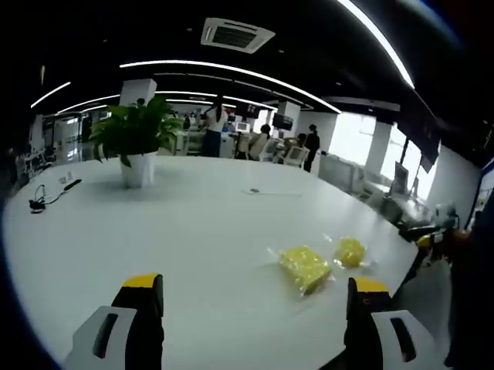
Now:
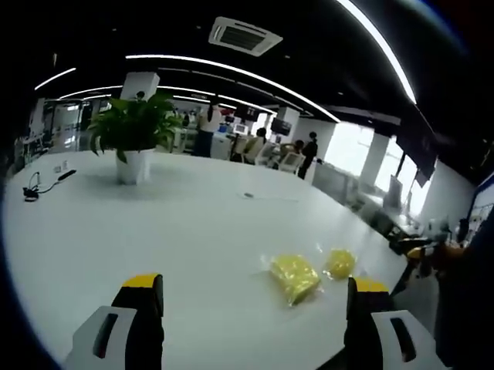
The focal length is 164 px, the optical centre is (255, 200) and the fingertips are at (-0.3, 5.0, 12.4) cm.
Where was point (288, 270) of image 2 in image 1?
[297, 261]
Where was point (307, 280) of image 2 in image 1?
[318, 270]
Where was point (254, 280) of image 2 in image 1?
[261, 273]
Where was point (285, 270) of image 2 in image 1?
[294, 260]
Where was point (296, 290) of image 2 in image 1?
[306, 280]
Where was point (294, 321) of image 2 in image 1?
[304, 313]
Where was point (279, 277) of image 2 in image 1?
[289, 267]
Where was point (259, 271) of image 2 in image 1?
[267, 264]
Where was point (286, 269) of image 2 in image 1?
[295, 260]
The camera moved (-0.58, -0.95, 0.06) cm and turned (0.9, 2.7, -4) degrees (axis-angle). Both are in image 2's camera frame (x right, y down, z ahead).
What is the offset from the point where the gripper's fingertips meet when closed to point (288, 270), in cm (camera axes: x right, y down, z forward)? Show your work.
Same point in image 1: (297, 261)
Lens distortion: small
Corrected for the turn = (297, 261) rotated by (-0.9, -2.7, 4) degrees = (285, 266)
Disparity in y = 266 - 270 = -4 px, too small to triangulate
Depth by eye: about 28.8 cm
Right of the camera: about 6.2 cm
Down from the camera: about 13.4 cm
Offset = (right, down, depth) - fingertips = (6.2, 13.4, 28.8) - (-0.3, 5.0, 12.4) = (6.5, 8.4, 16.4) cm
Would closing now pinch that exact spot? no
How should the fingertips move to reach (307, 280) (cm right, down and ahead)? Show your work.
Same point in image 1: (318, 270)
Lens distortion: too large to triangulate
Depth by eye: about 27.4 cm
Right of the camera: about 9.8 cm
Down from the camera: about 15.2 cm
Offset = (right, down, depth) - fingertips = (9.8, 15.2, 27.4) - (-0.3, 5.0, 12.4) = (10.1, 10.2, 15.0) cm
Would closing now pinch that exact spot? no
